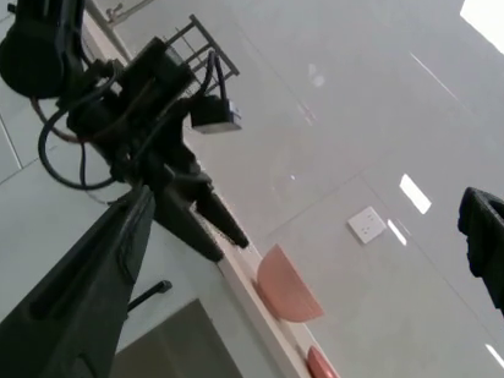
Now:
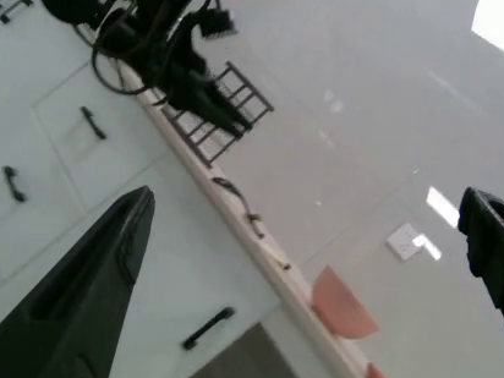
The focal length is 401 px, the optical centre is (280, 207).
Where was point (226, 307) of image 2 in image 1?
[163, 280]
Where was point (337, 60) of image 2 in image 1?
[317, 30]
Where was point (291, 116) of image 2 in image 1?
[267, 88]
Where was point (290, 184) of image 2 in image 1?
[257, 156]
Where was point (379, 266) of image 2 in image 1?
[340, 248]
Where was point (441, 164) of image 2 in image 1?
[412, 149]
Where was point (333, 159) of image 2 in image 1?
[303, 134]
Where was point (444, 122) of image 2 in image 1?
[420, 107]
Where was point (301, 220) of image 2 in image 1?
[264, 195]
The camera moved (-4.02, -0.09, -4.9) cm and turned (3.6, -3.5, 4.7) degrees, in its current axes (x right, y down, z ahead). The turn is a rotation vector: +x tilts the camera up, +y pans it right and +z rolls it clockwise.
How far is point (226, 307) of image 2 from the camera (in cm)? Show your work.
Same point in image 1: (163, 280)
Lens distortion: small
Corrected for the turn = (163, 280) rotated by (-3.6, 3.5, -4.7) degrees = (195, 313)
Parallax in x = 195 - 226 = -31 px
Pixels from centre = 195 - 280 = -85 px
Depth = (focal length · move right - pixels from centre · move ahead) / parallax = (401 · (-4.02) - (-85) · (-4.9)) / (-31) = (-1612.02 - 416.5) / (-31) = -2028.52 / (-31) = 65.4 cm
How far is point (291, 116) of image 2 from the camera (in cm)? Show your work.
Same point in image 1: (267, 88)
Lens distortion: small
Corrected for the turn = (267, 88) rotated by (-3.6, 3.5, -4.7) degrees = (283, 115)
Parallax in x = 283 - 291 = -8 px, too small to triangulate
Depth by eye ≈ 150.8 cm
